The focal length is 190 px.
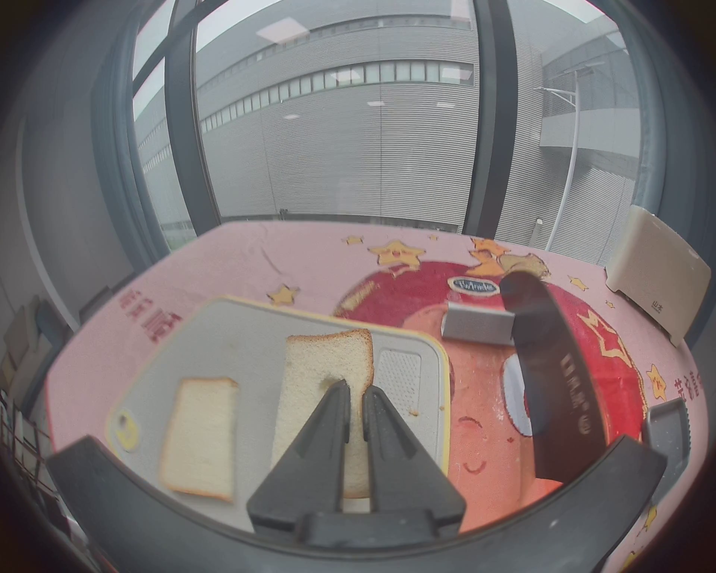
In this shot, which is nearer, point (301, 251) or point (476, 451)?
point (476, 451)

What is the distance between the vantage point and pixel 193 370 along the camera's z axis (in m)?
0.13

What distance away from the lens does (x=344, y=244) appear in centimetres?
32.2

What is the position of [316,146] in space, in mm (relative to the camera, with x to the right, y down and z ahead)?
(-158, -544, 645)

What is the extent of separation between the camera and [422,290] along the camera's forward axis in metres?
0.21

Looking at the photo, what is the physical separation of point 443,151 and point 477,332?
0.65m

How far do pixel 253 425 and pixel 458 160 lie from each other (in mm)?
790

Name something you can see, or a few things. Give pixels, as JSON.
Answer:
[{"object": "dark-bladed knife", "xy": [555, 373]}]

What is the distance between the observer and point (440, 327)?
16.8 cm

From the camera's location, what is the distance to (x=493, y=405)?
0.348ft

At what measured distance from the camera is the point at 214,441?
0.261ft

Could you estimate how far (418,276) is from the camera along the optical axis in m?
0.24

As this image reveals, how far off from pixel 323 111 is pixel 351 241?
2.033ft

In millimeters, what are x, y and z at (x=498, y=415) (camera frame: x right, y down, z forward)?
(97, 88, 100)

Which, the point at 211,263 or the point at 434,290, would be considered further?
the point at 211,263

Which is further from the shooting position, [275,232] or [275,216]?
[275,216]

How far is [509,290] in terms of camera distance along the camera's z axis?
0.14m

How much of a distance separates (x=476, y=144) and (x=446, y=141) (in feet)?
0.33
